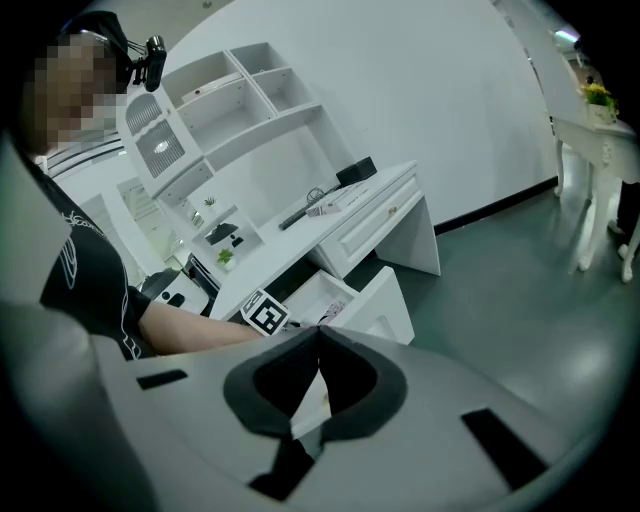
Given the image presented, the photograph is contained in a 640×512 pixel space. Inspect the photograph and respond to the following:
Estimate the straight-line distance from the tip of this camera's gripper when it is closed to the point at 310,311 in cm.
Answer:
40.3

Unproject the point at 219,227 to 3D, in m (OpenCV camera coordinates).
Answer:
(-0.964, -0.255, 1.292)

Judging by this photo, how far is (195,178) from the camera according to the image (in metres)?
0.56

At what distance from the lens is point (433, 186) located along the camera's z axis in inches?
35.33

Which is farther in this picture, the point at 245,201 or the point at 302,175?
the point at 302,175

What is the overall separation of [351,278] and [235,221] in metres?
1.27

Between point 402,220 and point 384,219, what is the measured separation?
46.0cm

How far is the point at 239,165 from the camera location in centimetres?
83.6

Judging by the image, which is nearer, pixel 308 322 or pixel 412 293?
pixel 308 322

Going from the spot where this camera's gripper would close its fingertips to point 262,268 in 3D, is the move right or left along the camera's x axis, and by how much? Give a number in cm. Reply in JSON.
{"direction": "left", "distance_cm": 17.1}

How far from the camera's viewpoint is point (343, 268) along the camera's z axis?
45.9cm

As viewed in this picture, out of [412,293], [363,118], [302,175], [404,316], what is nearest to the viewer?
[404,316]

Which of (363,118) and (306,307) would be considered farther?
(363,118)

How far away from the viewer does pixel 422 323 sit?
727 mm

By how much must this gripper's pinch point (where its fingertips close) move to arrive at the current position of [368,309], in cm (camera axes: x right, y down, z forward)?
(7.1, 2.0, 8.0)

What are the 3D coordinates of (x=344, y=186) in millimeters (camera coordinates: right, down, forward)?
(152, -409, 865)

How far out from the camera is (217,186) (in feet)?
1.85

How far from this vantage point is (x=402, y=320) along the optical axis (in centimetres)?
23.8

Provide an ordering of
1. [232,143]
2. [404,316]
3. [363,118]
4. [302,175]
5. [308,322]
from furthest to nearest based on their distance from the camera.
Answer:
[302,175], [363,118], [232,143], [308,322], [404,316]

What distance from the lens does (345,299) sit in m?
0.41

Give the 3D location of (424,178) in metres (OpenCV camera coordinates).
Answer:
(0.746, -0.537, 0.881)

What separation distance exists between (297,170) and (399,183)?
776 millimetres

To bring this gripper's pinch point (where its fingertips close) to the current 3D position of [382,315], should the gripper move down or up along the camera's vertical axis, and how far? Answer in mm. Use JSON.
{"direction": "down", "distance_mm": 39}

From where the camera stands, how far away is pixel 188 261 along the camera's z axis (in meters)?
1.21

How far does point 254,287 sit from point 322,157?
1049mm

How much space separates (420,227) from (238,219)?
152.6cm

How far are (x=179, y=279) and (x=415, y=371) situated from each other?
1.28m
